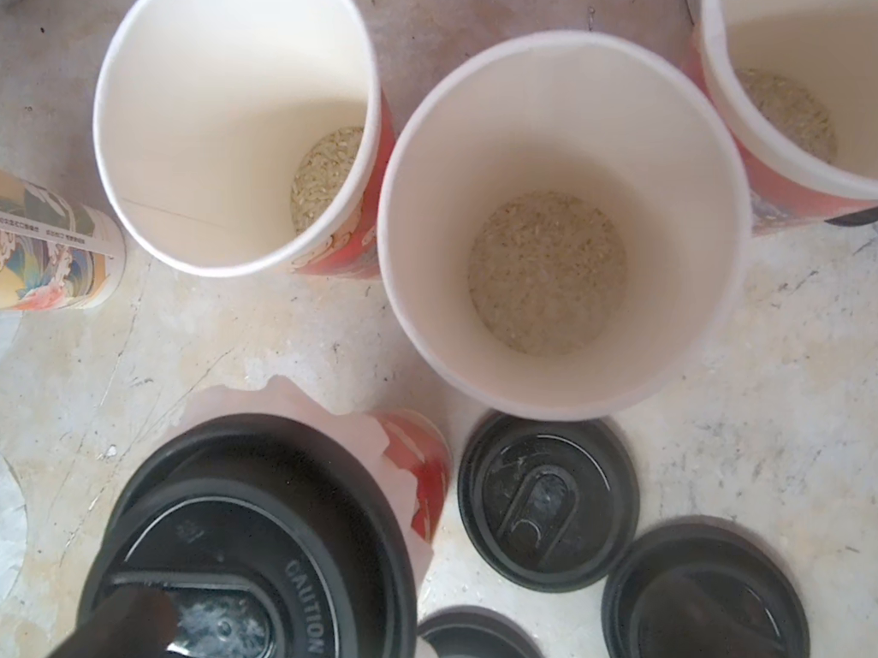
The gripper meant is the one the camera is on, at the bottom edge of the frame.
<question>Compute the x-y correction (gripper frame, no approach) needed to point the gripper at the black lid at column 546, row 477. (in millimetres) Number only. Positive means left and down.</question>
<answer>[-72, 108]</answer>
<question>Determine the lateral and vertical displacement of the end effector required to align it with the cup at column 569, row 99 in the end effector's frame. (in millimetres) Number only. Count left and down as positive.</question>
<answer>[-47, -65]</answer>
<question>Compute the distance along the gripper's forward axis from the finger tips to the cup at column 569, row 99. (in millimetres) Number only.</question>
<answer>104</answer>
